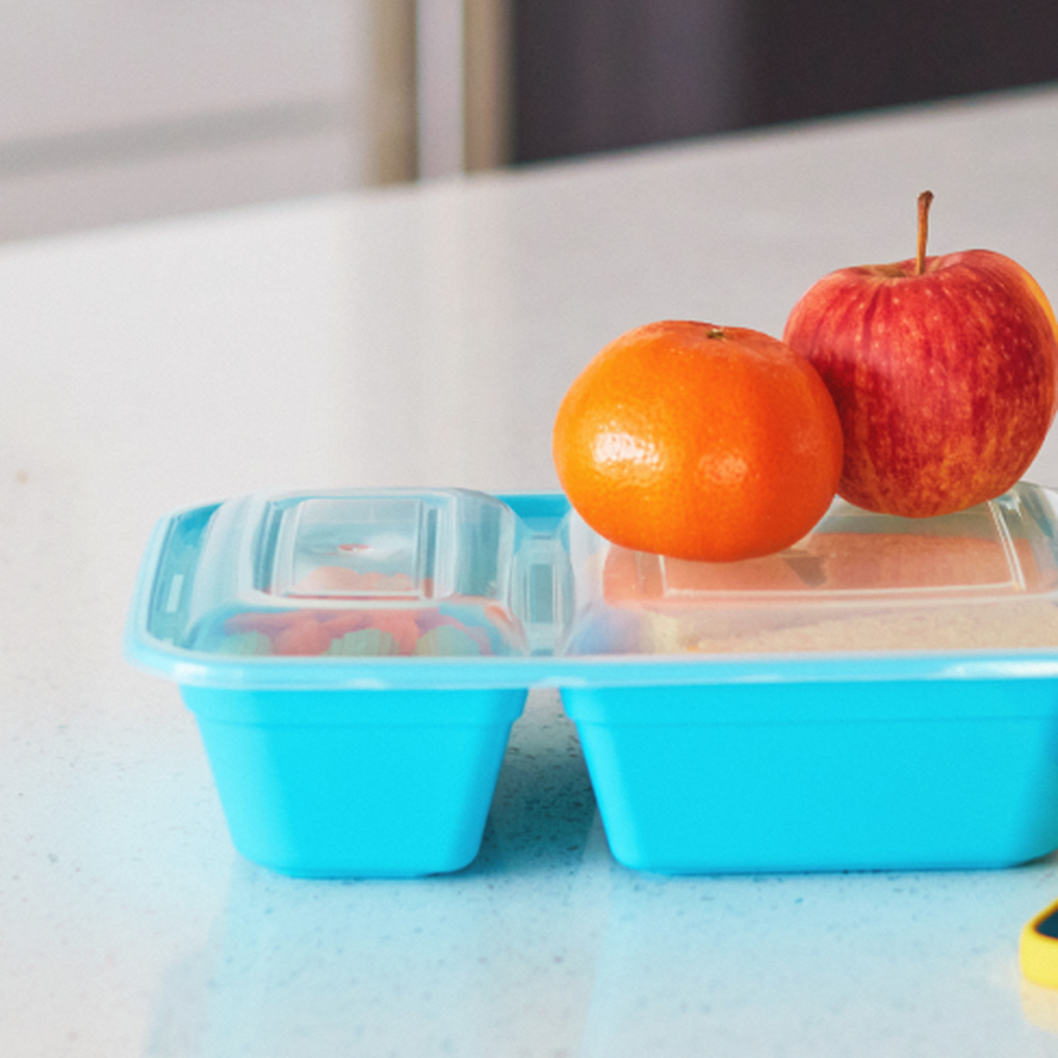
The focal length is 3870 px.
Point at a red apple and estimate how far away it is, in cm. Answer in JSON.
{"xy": [933, 373], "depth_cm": 96.0}
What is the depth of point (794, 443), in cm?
93.7
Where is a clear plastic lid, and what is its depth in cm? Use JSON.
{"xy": [636, 601], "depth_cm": 91.8}
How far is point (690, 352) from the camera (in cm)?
94.2
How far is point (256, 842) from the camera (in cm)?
92.9
